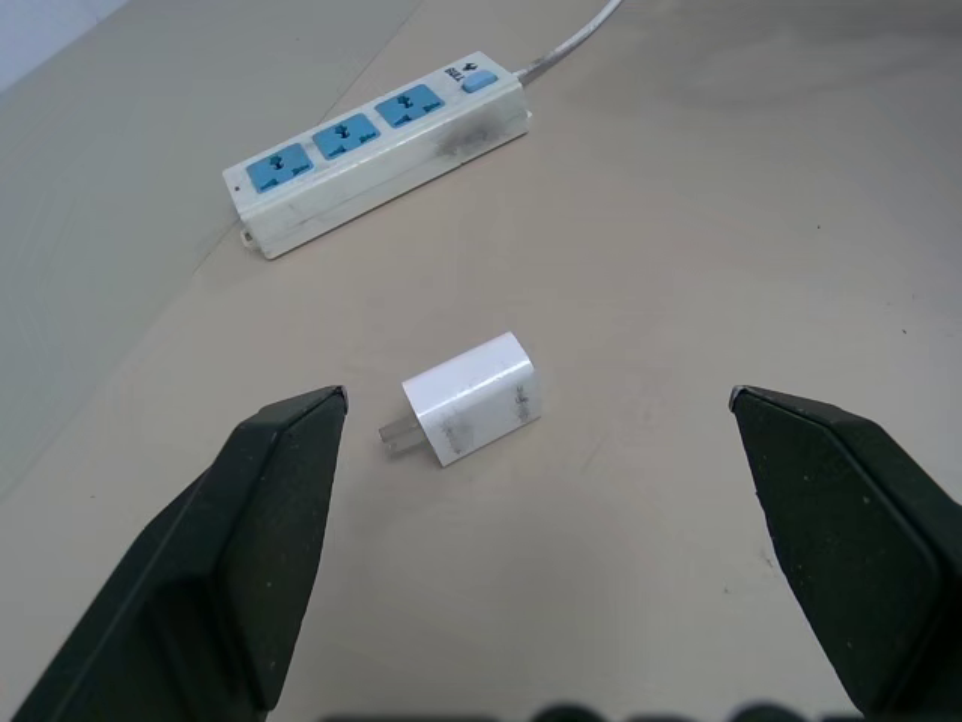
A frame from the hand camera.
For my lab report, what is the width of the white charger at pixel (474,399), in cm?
3.7 cm.

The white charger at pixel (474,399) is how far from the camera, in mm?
213 mm.

